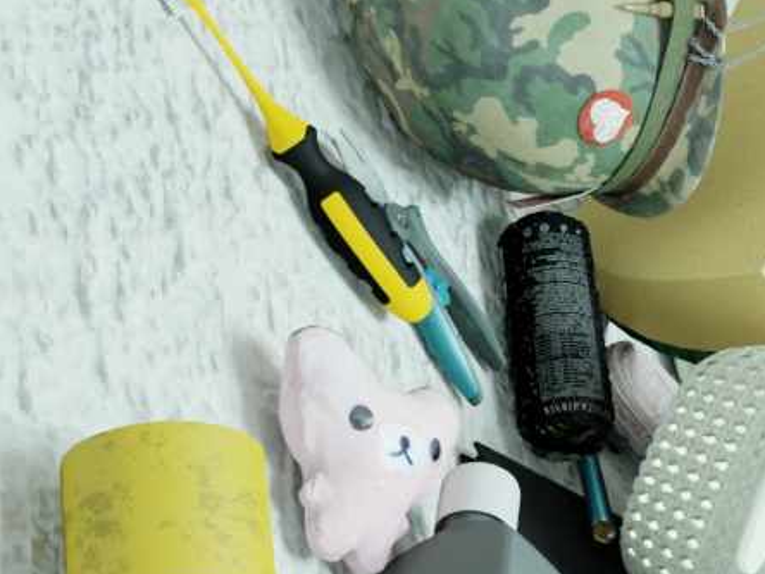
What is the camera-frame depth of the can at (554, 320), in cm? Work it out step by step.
Edge pixels: (548, 211), (565, 459)
Actual size across the view ~ 13.5 cm
Size in pixels = sqrt((565 - 548)**2 + (459 - 211)**2) = 249 px
Focal length ~ 1580 px
Depth = focal length * actual size / size in pixels = 1580 * 13.5 / 249 = 85.7 cm
